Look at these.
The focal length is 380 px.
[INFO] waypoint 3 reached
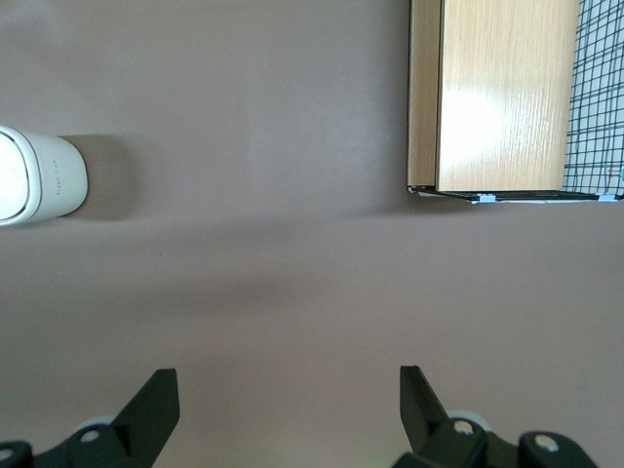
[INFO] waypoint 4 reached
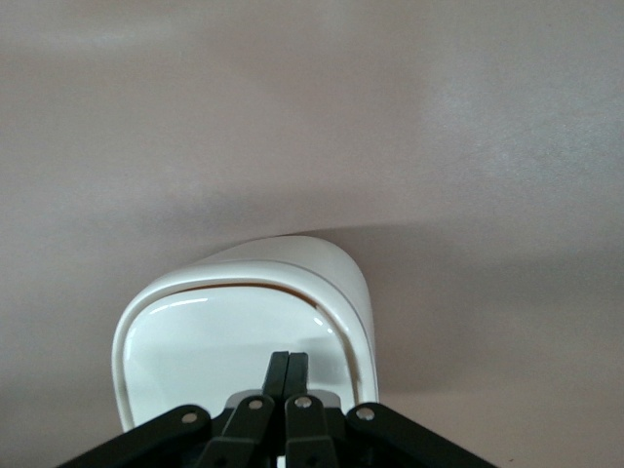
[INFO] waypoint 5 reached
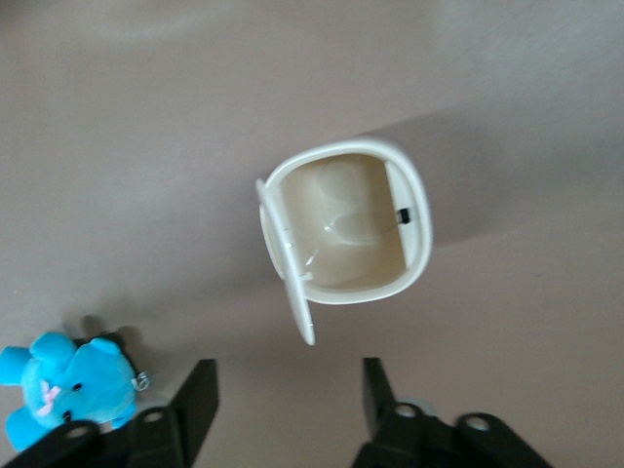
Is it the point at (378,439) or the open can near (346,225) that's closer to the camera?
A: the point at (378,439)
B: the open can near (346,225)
A
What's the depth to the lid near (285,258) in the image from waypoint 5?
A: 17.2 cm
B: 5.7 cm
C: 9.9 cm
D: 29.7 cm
D
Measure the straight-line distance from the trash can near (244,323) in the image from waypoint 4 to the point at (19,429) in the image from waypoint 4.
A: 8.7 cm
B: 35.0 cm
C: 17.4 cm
B
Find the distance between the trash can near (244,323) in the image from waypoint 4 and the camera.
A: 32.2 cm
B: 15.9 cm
B
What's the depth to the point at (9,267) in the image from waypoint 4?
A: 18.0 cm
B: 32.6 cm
B
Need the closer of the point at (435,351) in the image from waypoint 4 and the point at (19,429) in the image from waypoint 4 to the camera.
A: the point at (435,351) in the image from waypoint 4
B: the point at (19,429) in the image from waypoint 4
A
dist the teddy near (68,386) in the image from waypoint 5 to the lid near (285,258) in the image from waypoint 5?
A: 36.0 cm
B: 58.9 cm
A
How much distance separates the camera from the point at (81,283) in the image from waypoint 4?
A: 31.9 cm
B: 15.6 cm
A
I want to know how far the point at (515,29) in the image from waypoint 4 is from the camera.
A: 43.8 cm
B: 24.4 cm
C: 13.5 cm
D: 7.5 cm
B
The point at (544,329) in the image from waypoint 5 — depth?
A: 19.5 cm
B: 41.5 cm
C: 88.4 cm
B
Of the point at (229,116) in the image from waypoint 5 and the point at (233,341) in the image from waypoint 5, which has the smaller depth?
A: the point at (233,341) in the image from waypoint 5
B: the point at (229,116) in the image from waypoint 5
B
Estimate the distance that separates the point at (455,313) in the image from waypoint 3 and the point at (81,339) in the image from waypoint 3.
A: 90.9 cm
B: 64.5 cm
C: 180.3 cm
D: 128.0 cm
B
